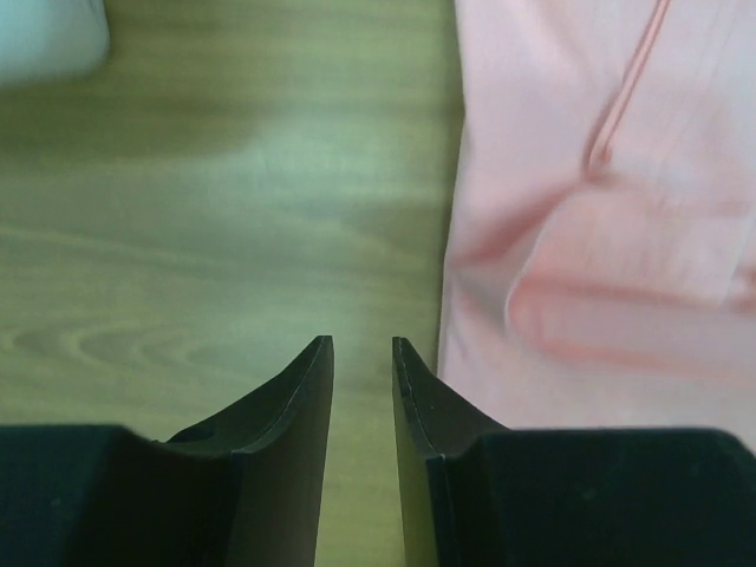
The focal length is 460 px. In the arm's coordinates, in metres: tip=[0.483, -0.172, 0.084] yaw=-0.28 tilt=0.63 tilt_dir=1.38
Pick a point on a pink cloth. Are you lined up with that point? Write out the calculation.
Pink cloth: pixel (599, 274)
Going straight down, the gripper lands at: (375, 296)
Error right in the picture ≈ 0.097 m
Error up in the picture ≈ 0.012 m
Picture right, in the arm's axes = (cos(yaw), sin(yaw)) = (cos(-0.28), sin(-0.28)) = (0.961, -0.276)
Picture up, in the arm's axes = (-sin(yaw), cos(yaw)) = (0.276, 0.961)
Move = error right × picture right + error up × picture up = 0.097 × (0.961, -0.276) + 0.012 × (0.276, 0.961) = (0.097, -0.015) m
Target = tip + move = (0.483, -0.172) + (0.097, -0.015) = (0.580, -0.187) m
Length of the move = √(0.097² + (-0.015)²) = 0.098 m
Lined up (within 0.02 m)? 0.098 ≥ 0.02, so no
